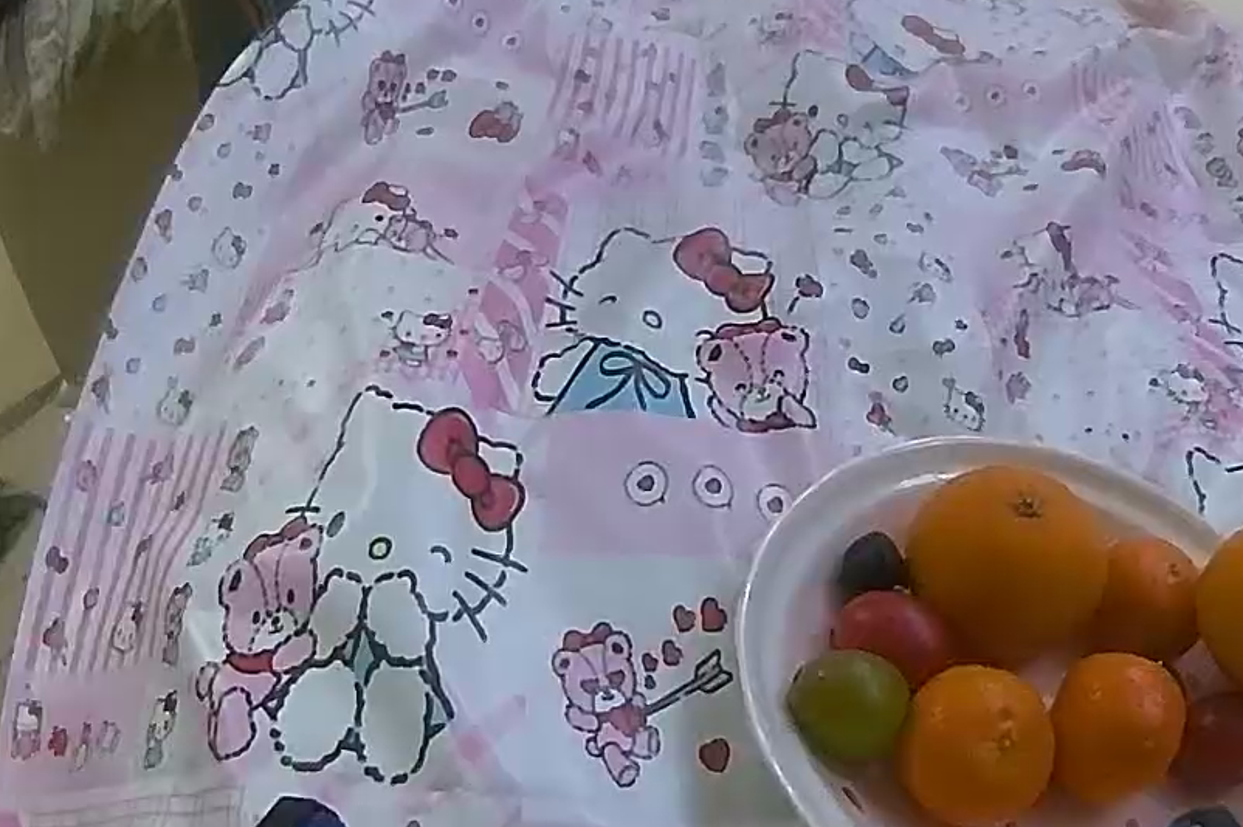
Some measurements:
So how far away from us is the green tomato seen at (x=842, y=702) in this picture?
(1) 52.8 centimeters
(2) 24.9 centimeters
2
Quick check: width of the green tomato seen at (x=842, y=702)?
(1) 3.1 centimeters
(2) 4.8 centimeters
1
